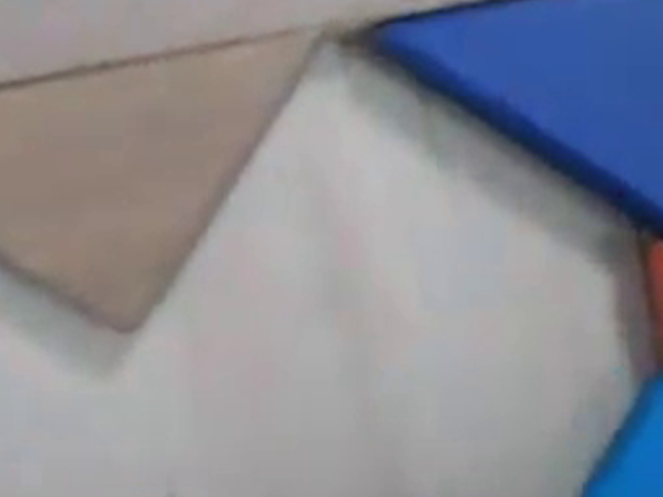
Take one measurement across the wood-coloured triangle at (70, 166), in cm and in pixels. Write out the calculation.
Actual size ≈ 2.2 cm
Edge pixels: (54, 77), (97, 315)
Size in pixels = sqrt((97 - 54)^2 + (315 - 77)^2) = 242 px
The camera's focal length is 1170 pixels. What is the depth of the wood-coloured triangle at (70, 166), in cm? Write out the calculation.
Distance = focal length * actual size / size in pixels = 1170 * 2.2 / 242 = 10.6 cm
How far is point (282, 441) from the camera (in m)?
0.12
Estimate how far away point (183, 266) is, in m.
0.12
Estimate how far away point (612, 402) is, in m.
0.12
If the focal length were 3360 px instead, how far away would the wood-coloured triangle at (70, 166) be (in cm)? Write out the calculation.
Distance = focal length * actual size / size in pixels = 3360 * 2.2 / 242 = 30.5 cm
